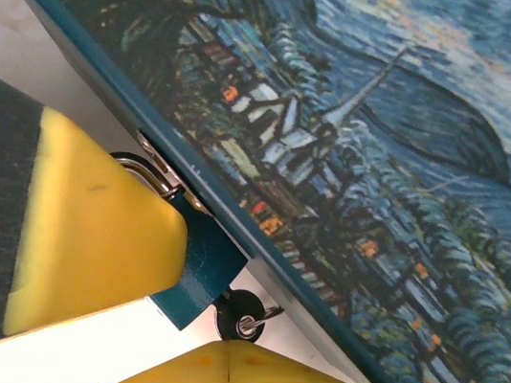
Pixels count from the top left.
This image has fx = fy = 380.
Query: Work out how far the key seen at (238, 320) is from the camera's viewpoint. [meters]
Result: 0.119
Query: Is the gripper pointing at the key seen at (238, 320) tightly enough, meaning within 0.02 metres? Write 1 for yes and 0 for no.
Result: 1
